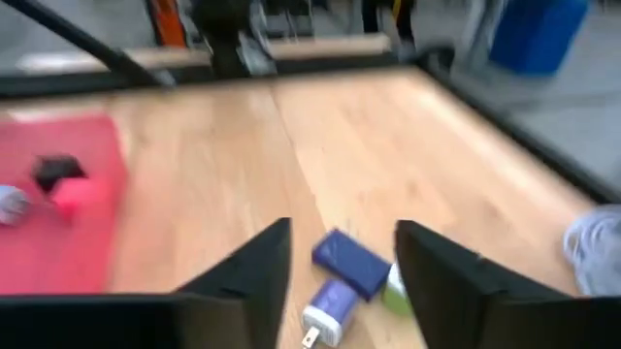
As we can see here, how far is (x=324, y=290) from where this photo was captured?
22.5 centimetres

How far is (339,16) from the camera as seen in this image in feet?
10.106

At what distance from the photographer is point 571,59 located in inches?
119.70

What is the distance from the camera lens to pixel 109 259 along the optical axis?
0.877ft

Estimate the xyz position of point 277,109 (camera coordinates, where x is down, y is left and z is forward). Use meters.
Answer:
(-0.103, 0.052, 0.480)

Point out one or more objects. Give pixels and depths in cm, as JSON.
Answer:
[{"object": "blue block", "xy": [351, 262], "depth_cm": 25.7}]

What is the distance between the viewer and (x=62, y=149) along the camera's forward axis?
0.324 meters

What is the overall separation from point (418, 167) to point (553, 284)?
174 millimetres

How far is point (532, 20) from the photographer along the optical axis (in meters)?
2.411

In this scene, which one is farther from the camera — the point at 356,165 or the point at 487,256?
the point at 356,165

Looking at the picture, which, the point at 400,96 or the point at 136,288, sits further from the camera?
the point at 400,96

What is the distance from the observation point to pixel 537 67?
262.8 cm

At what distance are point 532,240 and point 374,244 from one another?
15.5 centimetres

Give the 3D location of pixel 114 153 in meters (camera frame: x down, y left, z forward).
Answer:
(-0.023, 0.201, 0.318)

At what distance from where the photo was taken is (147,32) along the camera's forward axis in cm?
226.8

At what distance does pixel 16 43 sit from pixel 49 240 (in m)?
3.412
